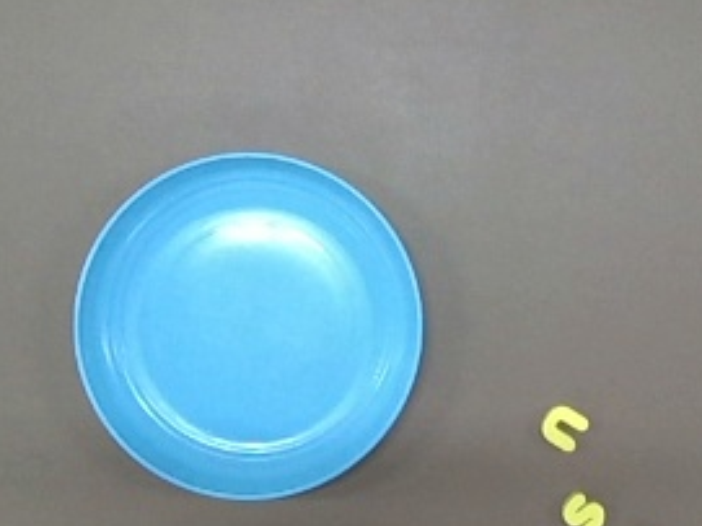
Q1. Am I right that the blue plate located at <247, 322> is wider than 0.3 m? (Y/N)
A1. N

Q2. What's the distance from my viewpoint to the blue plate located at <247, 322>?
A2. That's 0.59 m.

